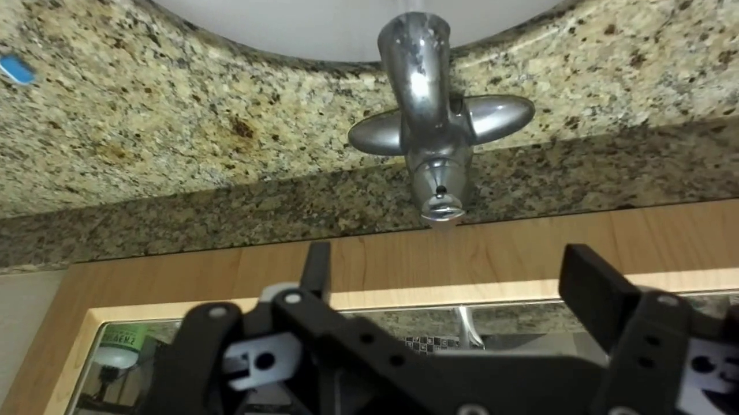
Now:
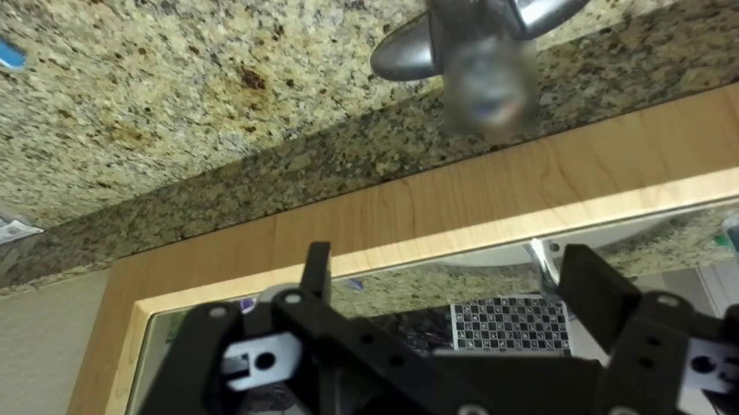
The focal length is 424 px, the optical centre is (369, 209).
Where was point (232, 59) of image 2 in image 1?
[228, 110]
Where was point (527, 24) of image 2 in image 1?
[477, 133]
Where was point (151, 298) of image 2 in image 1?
[106, 308]
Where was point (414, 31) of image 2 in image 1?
[388, 119]
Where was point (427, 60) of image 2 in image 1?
[396, 144]
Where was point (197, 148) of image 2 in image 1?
[175, 173]
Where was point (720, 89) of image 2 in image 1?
[608, 212]
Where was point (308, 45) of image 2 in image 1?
[298, 112]
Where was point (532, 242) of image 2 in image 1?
[459, 307]
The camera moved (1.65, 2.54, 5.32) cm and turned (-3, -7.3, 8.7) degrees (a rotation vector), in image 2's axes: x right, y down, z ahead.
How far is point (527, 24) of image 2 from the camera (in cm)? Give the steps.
Same point in image 1: (477, 133)
Lens distortion: small
With the camera's turn undone = (477, 133) rotated by (3, 7.3, -8.7) degrees = (523, 86)
Parallax in y = 86 - 24 = 62 px
Pixels from centre = 86 - 209 = -123 px
Depth = (focal length * move down - pixels from centre * move ahead) / parallax = (424 * 2.54 - (-123) * 5.32) / 62 = (1076.96 - (-654.36)) / 62 = 1731.32 / 62 = 27.9 cm
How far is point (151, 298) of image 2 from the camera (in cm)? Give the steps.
Same point in image 1: (106, 308)
Lens distortion: small
With the camera's turn undone = (106, 308) rotated by (3, 7.3, -8.7) degrees = (193, 311)
Parallax in x = 193 - 151 = 42 px
Pixels from centre = 193 - 369 = -176 px
Depth = (focal length * move right - pixels from centre * move ahead) / parallax = (424 * 1.65 - (-176) * 5.32) / 42 = (699.6 - (-936.32)) / 42 = 1635.92 / 42 = 39.0 cm
